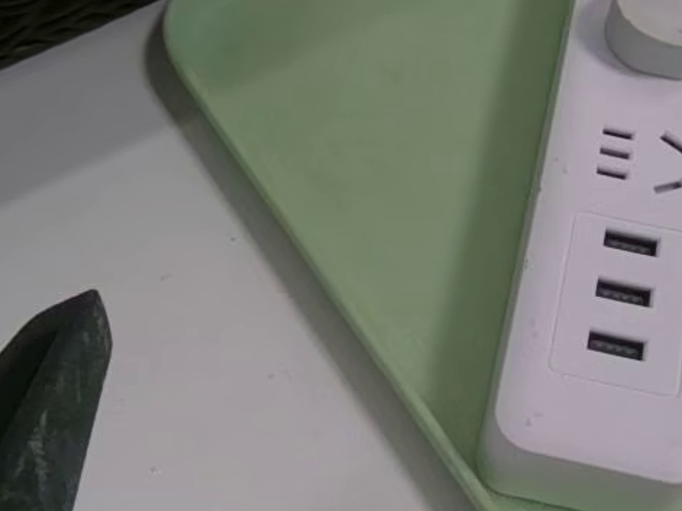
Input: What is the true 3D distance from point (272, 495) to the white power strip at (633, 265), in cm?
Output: 10.1
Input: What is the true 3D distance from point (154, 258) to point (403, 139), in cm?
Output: 7.9
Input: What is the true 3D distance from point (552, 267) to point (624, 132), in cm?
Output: 4.5
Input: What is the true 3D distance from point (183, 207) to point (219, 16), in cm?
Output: 7.0
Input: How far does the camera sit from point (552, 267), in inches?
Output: 8.4
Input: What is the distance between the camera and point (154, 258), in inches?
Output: 10.2
